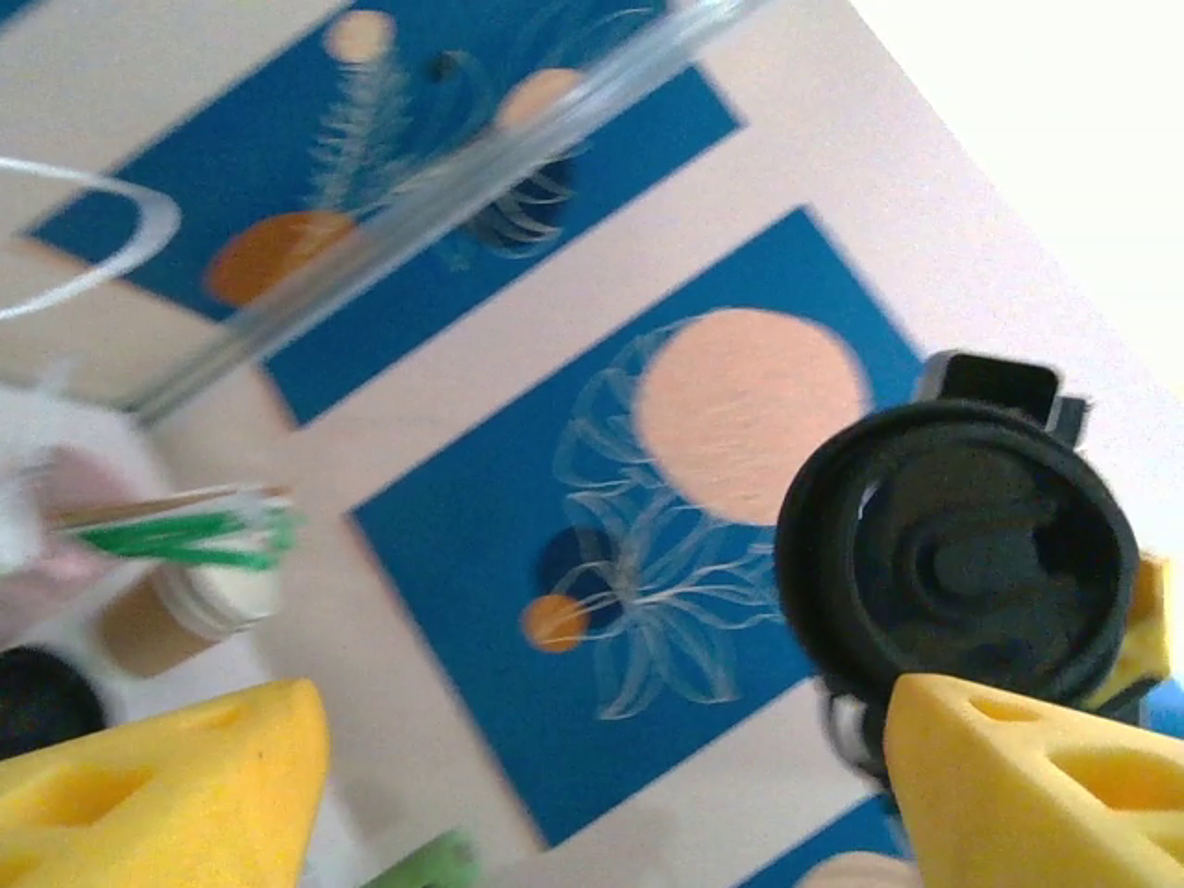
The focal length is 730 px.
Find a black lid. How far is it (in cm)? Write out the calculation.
Position in the image: (951, 544)
Opposite edges: (775, 558), (1136, 548)
Apparent size = sqrt((1136 - 775)**2 + (558 - 548)**2) = 361 px
Real size ~ 8.4 cm
Distance = focal length * real size / apparent size = 730 * 8.4 / 361 = 17.0 cm
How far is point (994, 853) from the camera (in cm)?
7.0
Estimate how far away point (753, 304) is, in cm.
79.6
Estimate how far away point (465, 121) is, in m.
0.758
